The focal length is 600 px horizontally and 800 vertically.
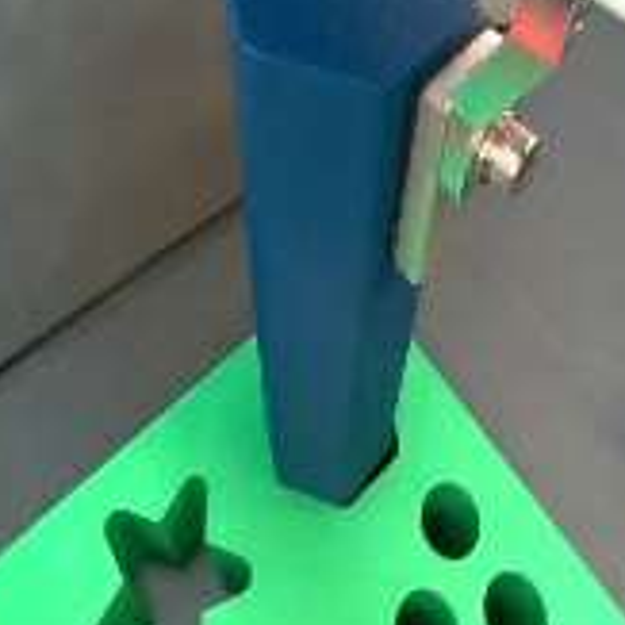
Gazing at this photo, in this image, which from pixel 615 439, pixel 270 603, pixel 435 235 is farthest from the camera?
pixel 615 439

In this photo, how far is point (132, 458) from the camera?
23.2cm

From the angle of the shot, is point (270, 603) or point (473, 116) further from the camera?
point (270, 603)

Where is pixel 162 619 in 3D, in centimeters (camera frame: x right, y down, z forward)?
(-6.2, 9.6, 25.1)

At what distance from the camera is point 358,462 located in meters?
0.203

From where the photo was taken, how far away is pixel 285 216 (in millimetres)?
132

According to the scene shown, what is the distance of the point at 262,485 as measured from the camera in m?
0.228

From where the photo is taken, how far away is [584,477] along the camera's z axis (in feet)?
0.927

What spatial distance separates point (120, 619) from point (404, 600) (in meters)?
0.104

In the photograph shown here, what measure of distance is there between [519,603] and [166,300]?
201 millimetres

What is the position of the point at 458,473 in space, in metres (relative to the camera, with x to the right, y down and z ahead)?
(0.055, 0.046, 0.230)

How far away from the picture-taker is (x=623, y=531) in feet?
0.893

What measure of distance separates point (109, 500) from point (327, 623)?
87 millimetres

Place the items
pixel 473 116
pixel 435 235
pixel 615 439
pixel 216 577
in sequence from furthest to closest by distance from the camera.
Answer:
pixel 615 439 > pixel 216 577 > pixel 435 235 > pixel 473 116

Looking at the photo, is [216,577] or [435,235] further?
[216,577]

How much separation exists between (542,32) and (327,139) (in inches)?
1.59

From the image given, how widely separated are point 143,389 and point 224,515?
97 mm

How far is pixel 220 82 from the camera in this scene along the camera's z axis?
12.88 inches

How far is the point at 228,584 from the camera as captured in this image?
245 mm

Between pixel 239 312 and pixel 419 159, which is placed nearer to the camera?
pixel 419 159

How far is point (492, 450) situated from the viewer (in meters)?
0.233

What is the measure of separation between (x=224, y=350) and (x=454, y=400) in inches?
4.83

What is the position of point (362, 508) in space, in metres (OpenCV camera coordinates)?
(0.018, 0.054, 0.224)
